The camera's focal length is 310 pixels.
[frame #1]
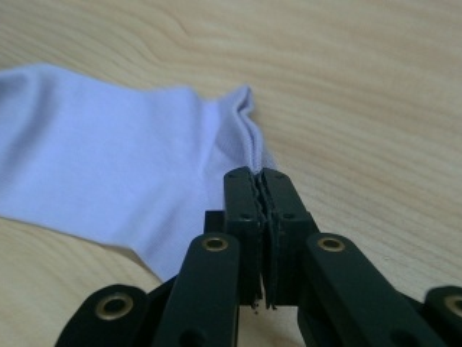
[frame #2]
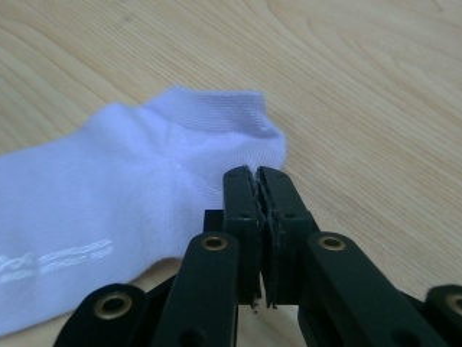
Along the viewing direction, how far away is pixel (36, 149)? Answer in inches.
5.8 inches
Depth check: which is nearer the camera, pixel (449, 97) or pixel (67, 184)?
pixel (67, 184)
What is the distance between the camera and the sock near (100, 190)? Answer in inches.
4.6 inches
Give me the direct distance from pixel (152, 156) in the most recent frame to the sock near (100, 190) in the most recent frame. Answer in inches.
0.9 inches
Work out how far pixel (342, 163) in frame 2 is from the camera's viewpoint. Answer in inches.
5.3 inches
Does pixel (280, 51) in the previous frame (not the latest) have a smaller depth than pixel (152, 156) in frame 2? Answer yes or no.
no
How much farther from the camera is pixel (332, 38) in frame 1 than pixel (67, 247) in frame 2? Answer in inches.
2.9 inches
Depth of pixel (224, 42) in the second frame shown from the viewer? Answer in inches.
7.0 inches
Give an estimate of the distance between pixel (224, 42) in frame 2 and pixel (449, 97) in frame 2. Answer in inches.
4.6 inches
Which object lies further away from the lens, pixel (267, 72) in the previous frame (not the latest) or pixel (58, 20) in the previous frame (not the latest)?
pixel (58, 20) in the previous frame (not the latest)
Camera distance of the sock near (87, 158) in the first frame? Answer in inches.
5.9 inches
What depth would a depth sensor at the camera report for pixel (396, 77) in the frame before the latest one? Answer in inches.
6.3 inches
